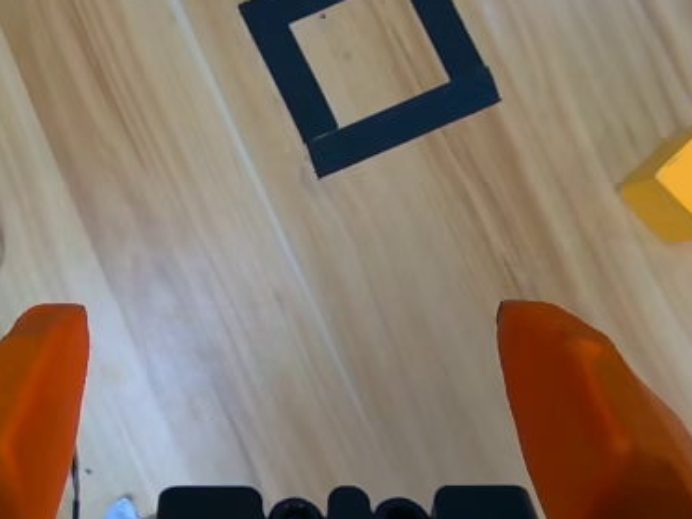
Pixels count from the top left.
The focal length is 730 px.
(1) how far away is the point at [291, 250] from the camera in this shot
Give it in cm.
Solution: Roughly 36.9 centimeters from the viewpoint.
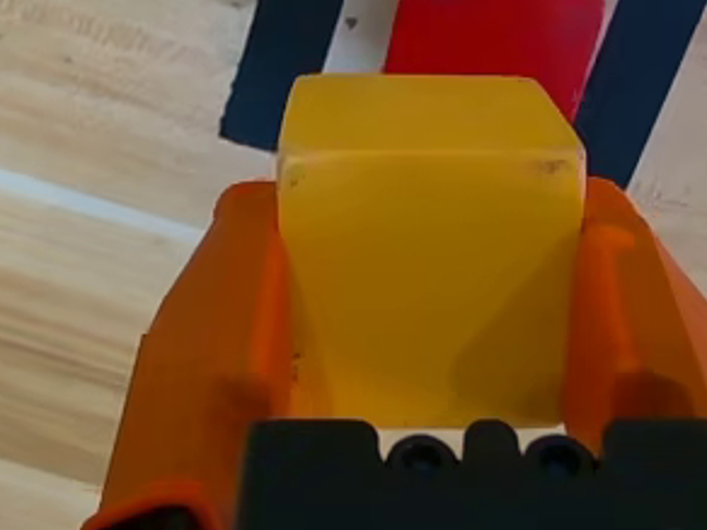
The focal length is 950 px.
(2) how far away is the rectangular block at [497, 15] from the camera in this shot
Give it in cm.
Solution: Roughly 18.7 centimeters from the viewpoint.
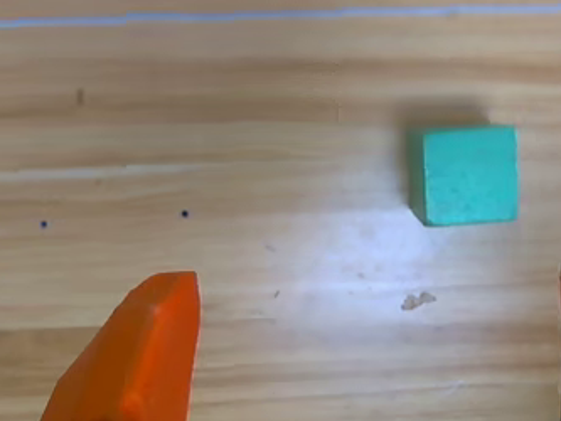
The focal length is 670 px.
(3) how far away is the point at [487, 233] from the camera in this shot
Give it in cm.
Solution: Roughly 32.1 centimeters from the viewpoint.
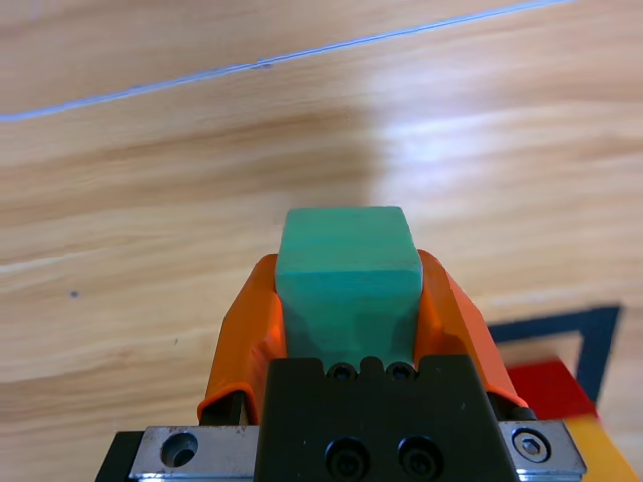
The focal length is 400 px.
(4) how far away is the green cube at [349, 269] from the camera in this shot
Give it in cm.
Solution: Roughly 10.8 centimeters from the viewpoint.
